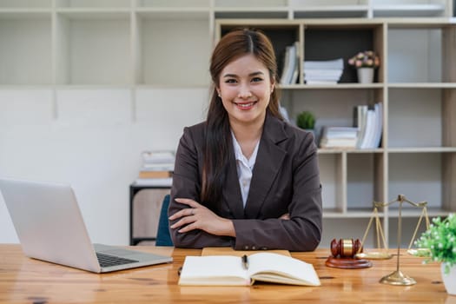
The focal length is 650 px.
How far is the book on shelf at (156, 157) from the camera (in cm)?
413.3
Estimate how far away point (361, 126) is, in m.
4.141
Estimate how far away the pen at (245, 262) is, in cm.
166.9
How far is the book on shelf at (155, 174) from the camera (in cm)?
408.6
